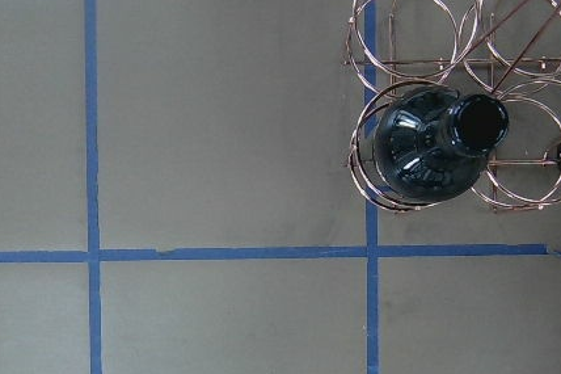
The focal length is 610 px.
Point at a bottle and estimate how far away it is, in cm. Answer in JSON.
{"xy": [446, 127], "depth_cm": 28.7}
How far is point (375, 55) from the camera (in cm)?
52.9
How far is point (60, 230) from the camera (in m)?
0.534
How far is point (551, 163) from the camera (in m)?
0.525
